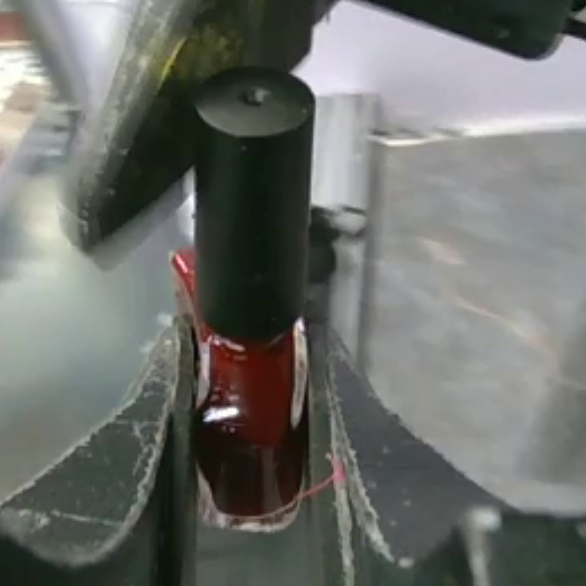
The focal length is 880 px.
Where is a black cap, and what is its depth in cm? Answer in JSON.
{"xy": [258, 113], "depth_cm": 10.3}
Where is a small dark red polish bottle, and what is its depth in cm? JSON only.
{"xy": [242, 273], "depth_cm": 11.3}
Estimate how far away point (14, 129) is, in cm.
86.8
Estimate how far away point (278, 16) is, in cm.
13.0
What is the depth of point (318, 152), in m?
0.815
